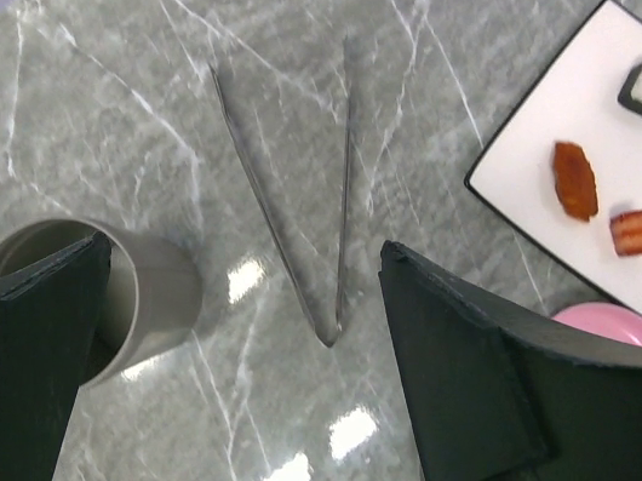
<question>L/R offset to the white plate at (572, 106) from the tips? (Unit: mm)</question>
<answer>right 268 millimeters</answer>
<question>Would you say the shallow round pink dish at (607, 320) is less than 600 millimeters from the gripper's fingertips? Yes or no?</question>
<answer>yes</answer>
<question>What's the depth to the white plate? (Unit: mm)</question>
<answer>roughly 402 millimeters</answer>
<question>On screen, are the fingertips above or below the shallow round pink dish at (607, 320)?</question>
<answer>above</answer>
